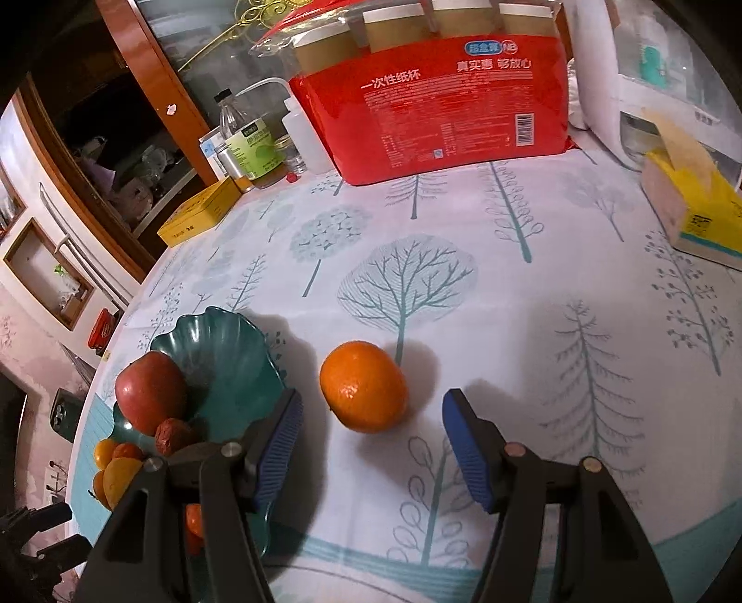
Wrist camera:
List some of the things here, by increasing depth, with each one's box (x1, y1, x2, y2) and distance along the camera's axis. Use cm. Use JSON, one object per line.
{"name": "small orange tomato", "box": [186, 503, 203, 539], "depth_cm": 10.7}
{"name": "orange fruit", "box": [320, 341, 409, 433], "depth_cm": 11.4}
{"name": "brown dried date", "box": [155, 418, 199, 457], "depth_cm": 14.5}
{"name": "red apple", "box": [115, 351, 186, 436], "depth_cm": 15.3}
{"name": "green scalloped bowl", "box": [110, 307, 284, 556], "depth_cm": 18.6}
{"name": "plastic bottle green label", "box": [226, 118, 282, 180], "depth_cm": 36.7}
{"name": "flat yellow box", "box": [157, 178, 242, 247], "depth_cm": 39.1}

